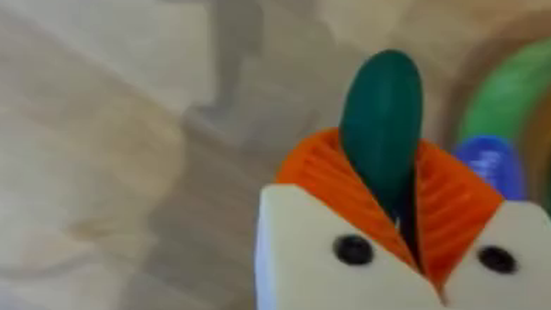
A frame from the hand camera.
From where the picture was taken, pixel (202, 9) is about 275mm away.
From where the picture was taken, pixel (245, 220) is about 317mm away.
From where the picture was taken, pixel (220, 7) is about 277mm away.
